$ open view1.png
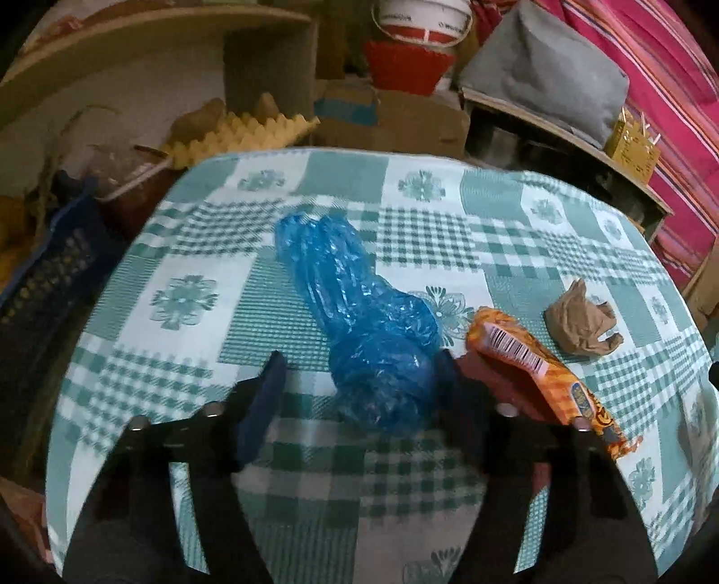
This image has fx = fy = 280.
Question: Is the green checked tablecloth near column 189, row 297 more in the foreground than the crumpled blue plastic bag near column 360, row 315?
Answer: no

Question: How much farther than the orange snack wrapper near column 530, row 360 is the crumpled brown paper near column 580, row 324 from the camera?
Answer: approximately 2.1cm

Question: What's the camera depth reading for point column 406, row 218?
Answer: approximately 22.0cm

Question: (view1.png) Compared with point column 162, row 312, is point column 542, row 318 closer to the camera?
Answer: no

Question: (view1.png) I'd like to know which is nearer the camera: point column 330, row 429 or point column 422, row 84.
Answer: point column 330, row 429

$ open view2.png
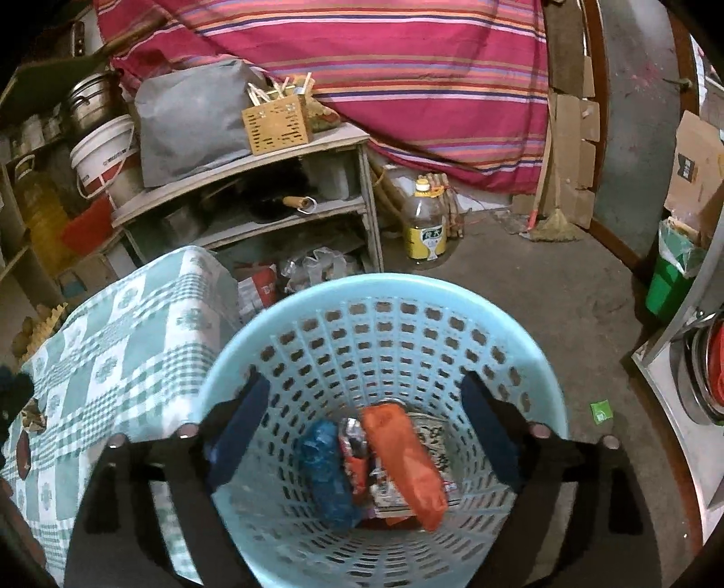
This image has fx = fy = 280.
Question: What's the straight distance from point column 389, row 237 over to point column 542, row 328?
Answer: approximately 68.6cm

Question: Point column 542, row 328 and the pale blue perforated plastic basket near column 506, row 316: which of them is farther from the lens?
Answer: point column 542, row 328

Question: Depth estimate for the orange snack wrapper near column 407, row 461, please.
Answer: approximately 22.1cm

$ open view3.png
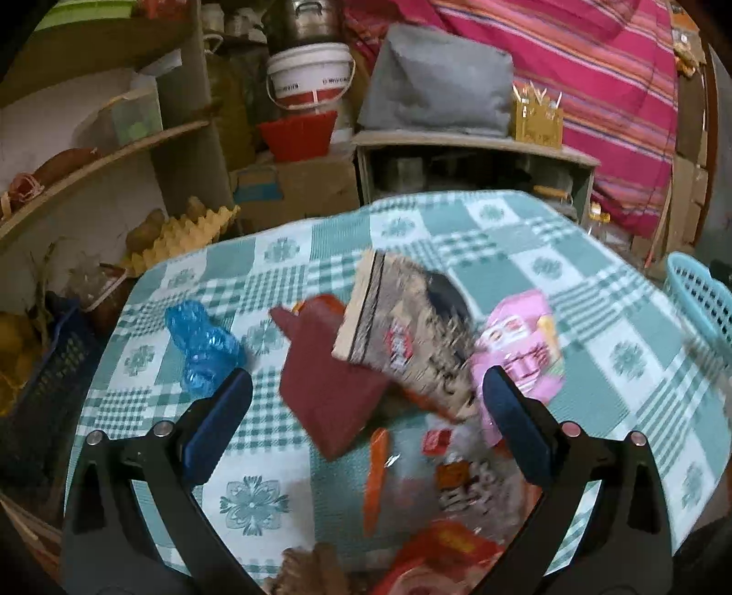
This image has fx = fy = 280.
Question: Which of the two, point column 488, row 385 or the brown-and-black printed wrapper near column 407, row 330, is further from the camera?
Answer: the brown-and-black printed wrapper near column 407, row 330

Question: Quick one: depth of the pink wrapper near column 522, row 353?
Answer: approximately 12.5cm

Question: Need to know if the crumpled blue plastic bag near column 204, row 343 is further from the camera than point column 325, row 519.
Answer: yes

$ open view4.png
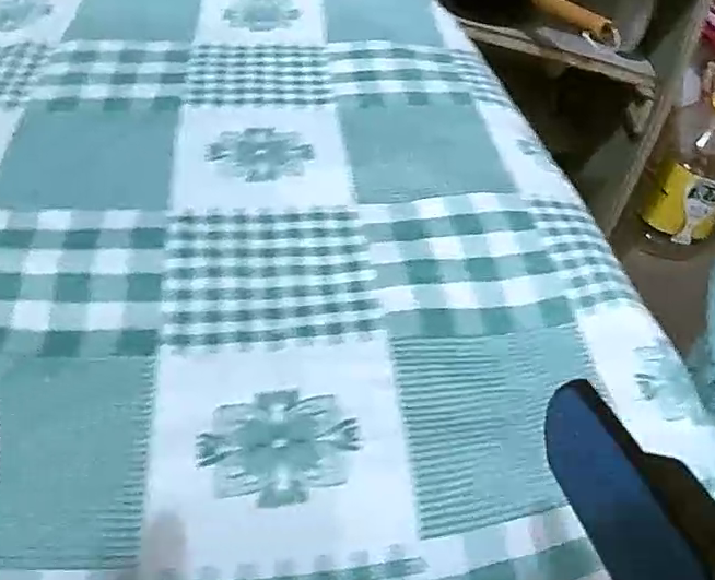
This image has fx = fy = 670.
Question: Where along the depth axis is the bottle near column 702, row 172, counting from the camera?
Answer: approximately 102.0cm

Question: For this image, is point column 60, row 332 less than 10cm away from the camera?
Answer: no

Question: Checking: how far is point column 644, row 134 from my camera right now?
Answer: approximately 82.7cm

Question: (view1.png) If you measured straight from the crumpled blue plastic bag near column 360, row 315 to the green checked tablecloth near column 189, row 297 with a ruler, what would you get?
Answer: approximately 11.3cm

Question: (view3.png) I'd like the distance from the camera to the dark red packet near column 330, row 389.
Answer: approximately 13.7cm

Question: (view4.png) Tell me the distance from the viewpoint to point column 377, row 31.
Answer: approximately 40.8cm

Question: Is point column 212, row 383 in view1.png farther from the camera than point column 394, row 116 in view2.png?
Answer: no

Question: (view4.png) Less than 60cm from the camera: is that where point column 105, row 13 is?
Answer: yes

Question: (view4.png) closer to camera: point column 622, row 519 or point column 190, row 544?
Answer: point column 622, row 519

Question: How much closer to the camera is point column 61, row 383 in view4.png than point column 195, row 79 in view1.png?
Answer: 22.7cm

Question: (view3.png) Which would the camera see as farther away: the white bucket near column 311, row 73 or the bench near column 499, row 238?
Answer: the white bucket

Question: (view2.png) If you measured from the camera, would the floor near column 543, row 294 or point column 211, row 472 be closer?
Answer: point column 211, row 472

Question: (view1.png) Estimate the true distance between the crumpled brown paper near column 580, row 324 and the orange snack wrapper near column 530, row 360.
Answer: approximately 5.9cm

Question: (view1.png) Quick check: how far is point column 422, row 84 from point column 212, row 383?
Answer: approximately 70.0cm

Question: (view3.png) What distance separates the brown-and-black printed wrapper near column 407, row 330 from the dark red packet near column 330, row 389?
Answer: approximately 5.0cm

